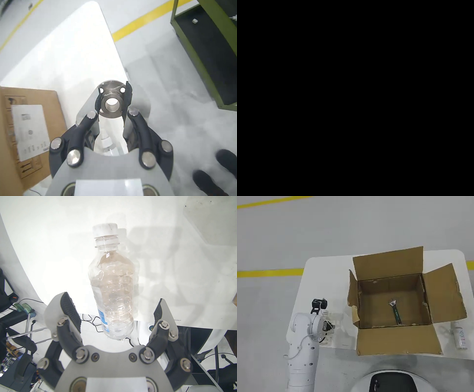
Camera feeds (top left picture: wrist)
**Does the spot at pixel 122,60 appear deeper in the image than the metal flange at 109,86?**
yes

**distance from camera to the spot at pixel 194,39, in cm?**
59.8 cm

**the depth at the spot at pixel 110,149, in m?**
0.273 m

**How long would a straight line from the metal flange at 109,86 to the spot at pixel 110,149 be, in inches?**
8.2 in

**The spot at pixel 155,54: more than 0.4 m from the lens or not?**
yes

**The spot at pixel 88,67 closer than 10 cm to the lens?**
no

